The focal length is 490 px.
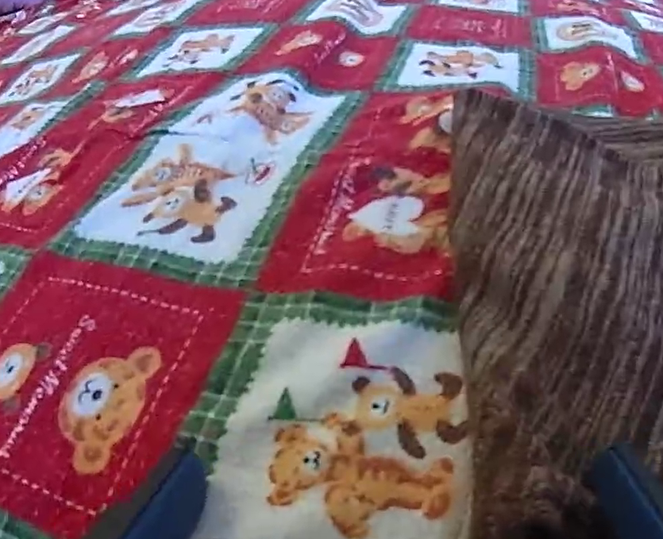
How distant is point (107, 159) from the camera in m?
0.22

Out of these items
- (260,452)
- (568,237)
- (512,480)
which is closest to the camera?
(512,480)

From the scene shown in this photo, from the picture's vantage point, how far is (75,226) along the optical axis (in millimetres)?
186

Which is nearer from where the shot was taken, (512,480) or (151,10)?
(512,480)

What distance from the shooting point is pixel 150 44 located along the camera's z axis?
1.161 ft

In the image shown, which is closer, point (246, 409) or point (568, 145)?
point (246, 409)

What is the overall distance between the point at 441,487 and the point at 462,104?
16.1 centimetres

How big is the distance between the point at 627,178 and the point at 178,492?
191 millimetres

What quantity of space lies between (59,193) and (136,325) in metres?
0.10

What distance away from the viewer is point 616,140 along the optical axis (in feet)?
0.64

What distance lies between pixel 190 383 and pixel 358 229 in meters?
0.08

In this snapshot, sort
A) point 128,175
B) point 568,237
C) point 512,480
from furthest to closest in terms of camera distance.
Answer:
point 128,175
point 568,237
point 512,480

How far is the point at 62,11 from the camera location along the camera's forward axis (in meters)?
0.56

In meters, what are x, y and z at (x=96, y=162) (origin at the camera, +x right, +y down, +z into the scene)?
(-0.119, -0.055, 0.221)

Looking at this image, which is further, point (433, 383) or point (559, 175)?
point (559, 175)

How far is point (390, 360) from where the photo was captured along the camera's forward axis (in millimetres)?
136

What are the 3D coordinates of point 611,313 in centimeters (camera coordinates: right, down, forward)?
(7.9, 1.1, 12.0)

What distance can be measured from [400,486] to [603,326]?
71 millimetres

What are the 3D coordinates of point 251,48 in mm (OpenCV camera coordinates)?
(-61, -158, 320)

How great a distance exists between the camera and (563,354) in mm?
117

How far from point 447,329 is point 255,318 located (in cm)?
6.0

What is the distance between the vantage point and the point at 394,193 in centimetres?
19.2

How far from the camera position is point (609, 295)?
0.406ft
